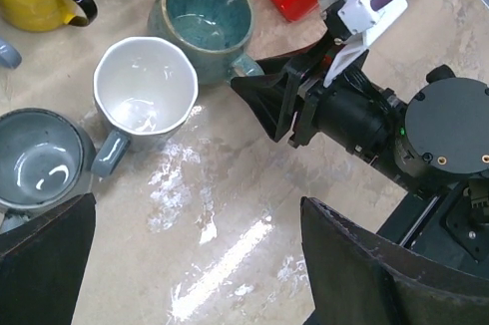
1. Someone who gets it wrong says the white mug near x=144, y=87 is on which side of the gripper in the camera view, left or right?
right
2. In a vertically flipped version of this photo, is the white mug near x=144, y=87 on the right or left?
left
